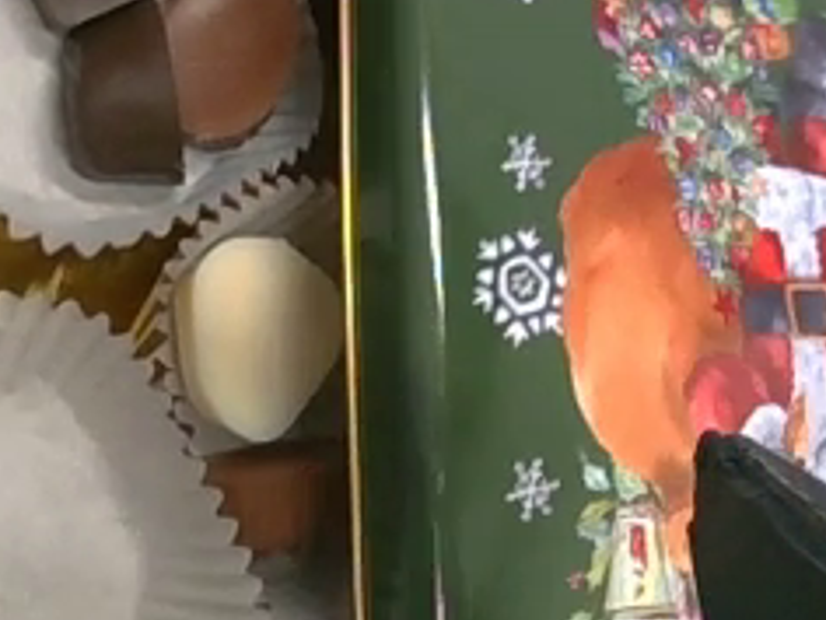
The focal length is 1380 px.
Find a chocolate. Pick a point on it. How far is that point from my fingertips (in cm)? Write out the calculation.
Where the fingertips would meet: at (301, 456), depth ≈ 14.9 cm
Chocolate: at (117, 71), depth ≈ 22.5 cm
Forward = object depth − fingertip depth = 22.5 − 14.9 = 7.6 cm
Right of the fingertips ≈ -3.3 cm
Down from the fingertips ≈ -5.4 cm
Straight-line distance = √(forward² + right² + down²) = √(7.6² + (-3.3)² + (-5.4)²) = 9.9 cm
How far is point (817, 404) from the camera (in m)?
0.240
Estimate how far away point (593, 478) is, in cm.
21.0
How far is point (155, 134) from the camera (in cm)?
22.7
